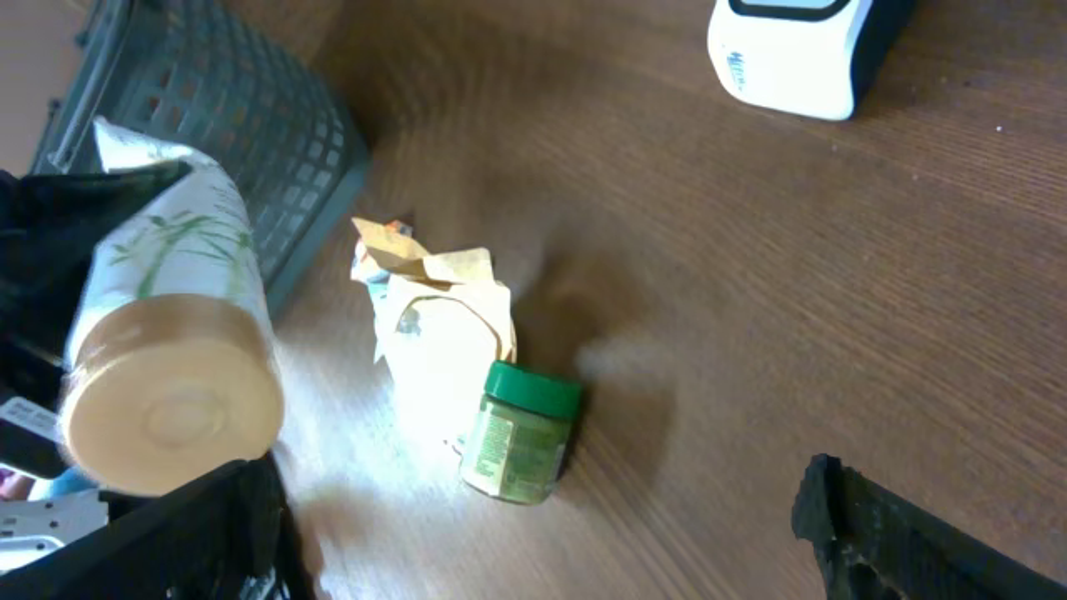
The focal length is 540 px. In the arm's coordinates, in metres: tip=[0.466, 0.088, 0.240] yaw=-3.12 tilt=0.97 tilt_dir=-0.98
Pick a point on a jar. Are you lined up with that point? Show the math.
Jar: at (527, 414)
Going straight down, the gripper lands at: (830, 491)
Error right in the image ~ -0.159 m
Error up in the image ~ 0.046 m
Image right, in the arm's axes = (cos(yaw), sin(yaw)) = (cos(-3.12), sin(-3.12)) = (-1.000, -0.022)
Image up, in the arm's axes = (-sin(yaw), cos(yaw)) = (0.022, -1.000)
Move = error right * image right + error up * image up = -0.159 * (-1.000, -0.022) + 0.046 * (0.022, -1.000) = (0.160, -0.043) m
Goal = tip + move = (0.466, 0.088) + (0.160, -0.043) = (0.626, 0.045) m
Length of the move = sqrt(0.160**2 + (-0.043)**2) = 0.166 m
Lined up (within 0.02 m)? 0.166 >= 0.02, so no
